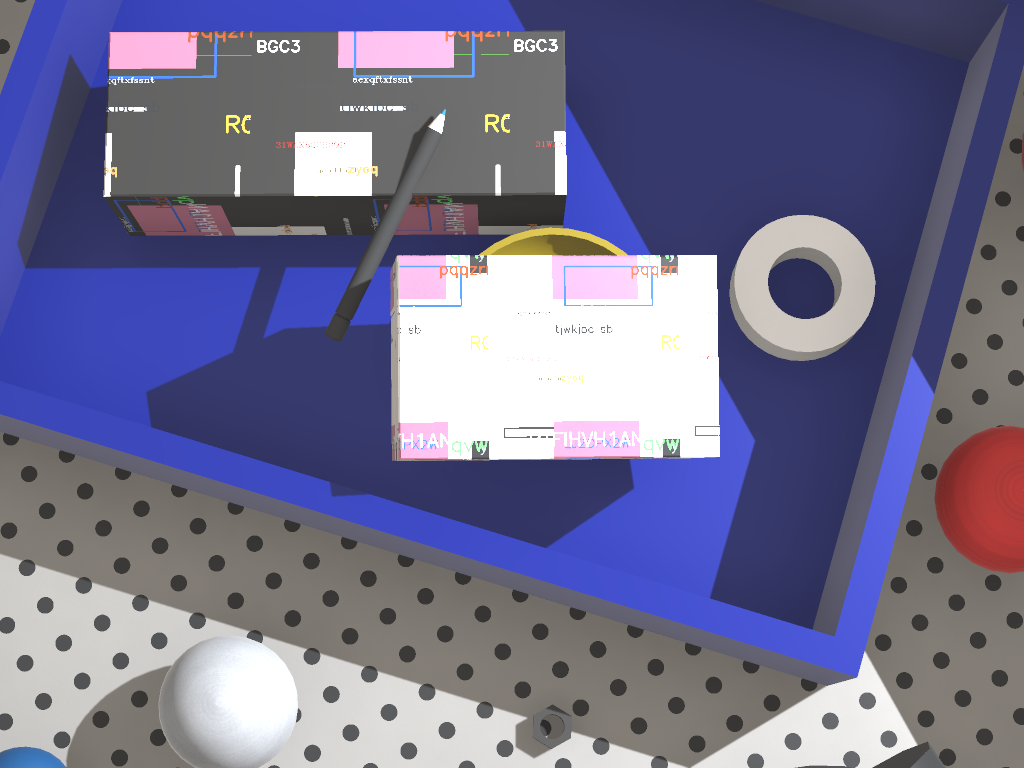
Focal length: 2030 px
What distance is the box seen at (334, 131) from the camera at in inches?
33.2
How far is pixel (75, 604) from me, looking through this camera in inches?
34.3
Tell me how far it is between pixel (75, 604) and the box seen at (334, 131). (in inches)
9.1
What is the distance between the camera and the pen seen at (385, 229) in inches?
33.0
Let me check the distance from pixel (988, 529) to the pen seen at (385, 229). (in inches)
10.9
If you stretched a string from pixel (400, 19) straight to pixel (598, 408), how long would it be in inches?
9.2
